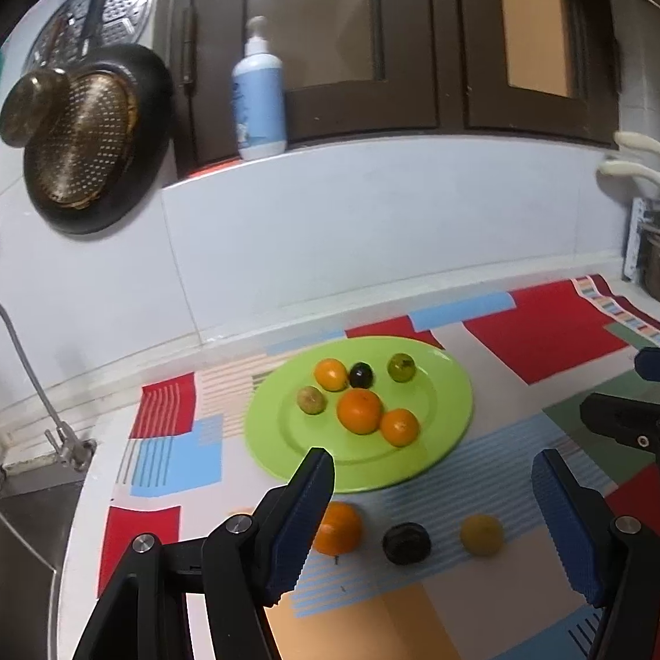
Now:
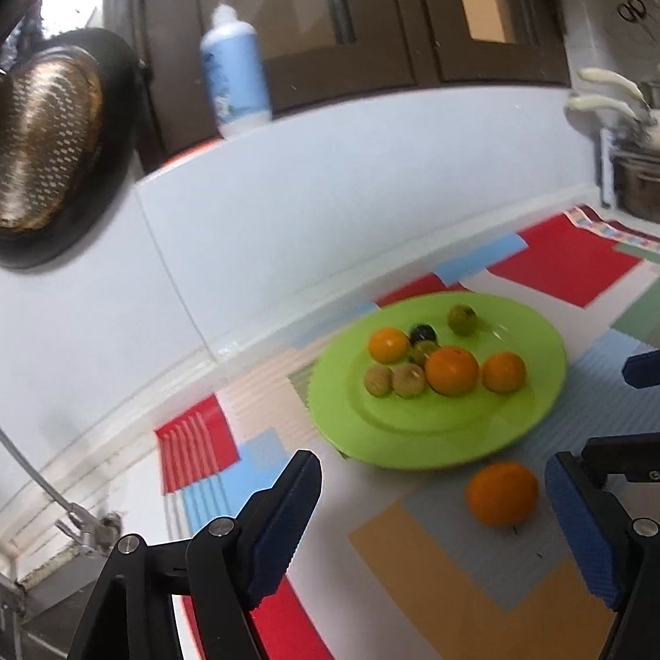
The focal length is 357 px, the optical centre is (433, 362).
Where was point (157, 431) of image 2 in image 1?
[144, 388]
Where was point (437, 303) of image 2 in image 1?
[393, 346]
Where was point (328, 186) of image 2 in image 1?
[321, 219]
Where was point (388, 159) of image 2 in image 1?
[384, 202]
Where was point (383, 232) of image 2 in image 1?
[369, 269]
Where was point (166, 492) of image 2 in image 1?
[132, 437]
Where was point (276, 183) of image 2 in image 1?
[275, 210]
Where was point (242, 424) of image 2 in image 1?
[204, 404]
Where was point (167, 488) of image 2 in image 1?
[134, 434]
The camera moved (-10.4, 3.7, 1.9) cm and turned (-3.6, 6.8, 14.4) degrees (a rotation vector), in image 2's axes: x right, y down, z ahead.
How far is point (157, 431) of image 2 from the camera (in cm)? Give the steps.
In image 1: (144, 388)
Lens distortion: too large to triangulate
Depth by eye ≈ 28.8 cm
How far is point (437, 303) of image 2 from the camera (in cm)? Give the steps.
In image 1: (393, 346)
Lens distortion: small
Without the rotation = (393, 346) rotated by (3.6, -6.8, -14.4) degrees = (344, 339)
Parallax in x = 344 − 437 = -93 px
Pixels from centre = 344 − 433 = -89 px
Depth = (focal length × move right − pixels from centre × move ahead) ÷ parallax = (357 × (-10.4) − (-89) × 1.9) ÷ (-93) = (-3712.8 − (-169.1)) ÷ (-93) = -3543.7 ÷ (-93) = 38.1 cm
